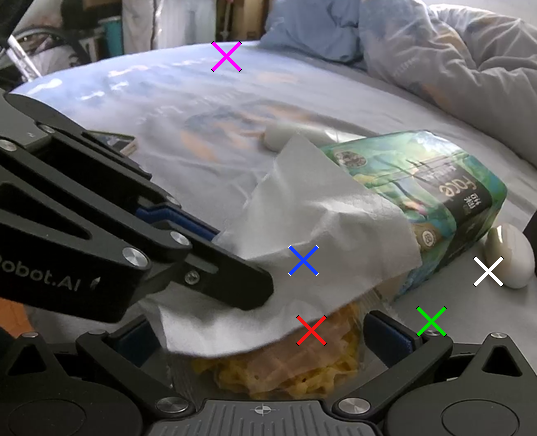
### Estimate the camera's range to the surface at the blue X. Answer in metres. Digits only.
0.120

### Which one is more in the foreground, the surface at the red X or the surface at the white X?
surface at the red X

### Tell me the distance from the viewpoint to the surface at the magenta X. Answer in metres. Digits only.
0.746

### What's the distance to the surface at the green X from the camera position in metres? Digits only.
0.153

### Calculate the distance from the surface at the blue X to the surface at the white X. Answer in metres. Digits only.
0.169

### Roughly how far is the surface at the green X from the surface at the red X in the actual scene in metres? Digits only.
0.081

